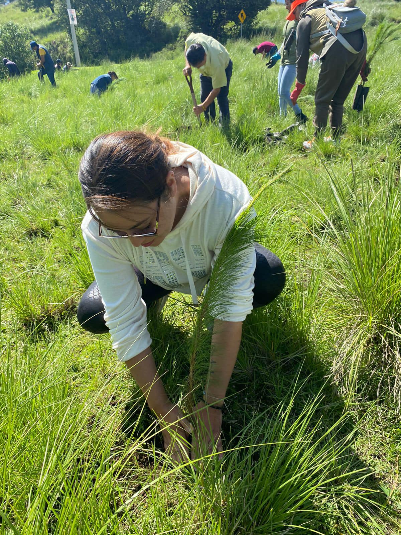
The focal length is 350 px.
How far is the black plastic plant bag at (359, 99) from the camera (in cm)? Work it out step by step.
Opposite edges: (364, 85), (355, 111)
Physical size ≈ 28.3 cm
Size in the image = √((364 − 355)² + (111 − 85)²) = 28 px
Distance = focal length × physical size / size in the image = 350 × 28.3 / 28 = 353.8 cm
